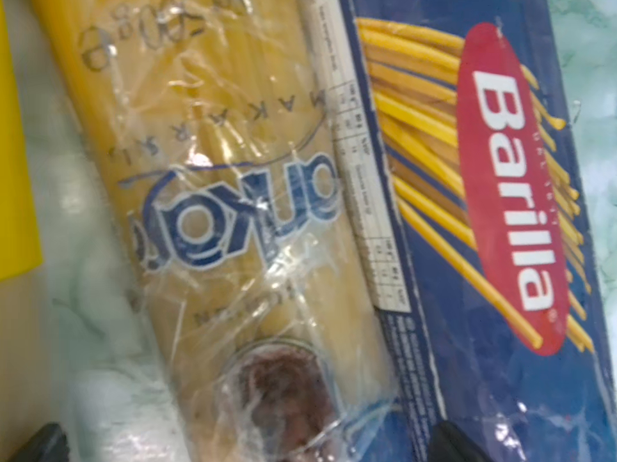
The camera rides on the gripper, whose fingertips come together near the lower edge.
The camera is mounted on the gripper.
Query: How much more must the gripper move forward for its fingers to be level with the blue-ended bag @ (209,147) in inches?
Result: 1.2 in.
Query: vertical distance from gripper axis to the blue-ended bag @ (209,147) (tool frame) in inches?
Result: Up 2.1 in.
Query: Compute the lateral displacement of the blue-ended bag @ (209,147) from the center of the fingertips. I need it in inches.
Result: Left 0.3 in.
